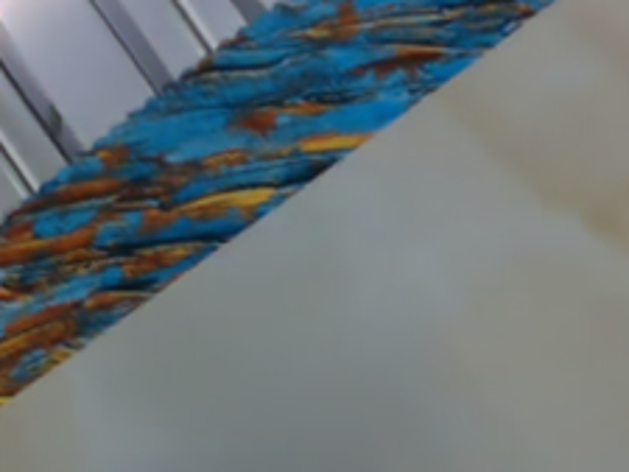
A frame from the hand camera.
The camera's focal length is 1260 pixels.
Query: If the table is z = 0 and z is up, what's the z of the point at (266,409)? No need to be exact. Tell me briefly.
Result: Its height is 0.00 meters.
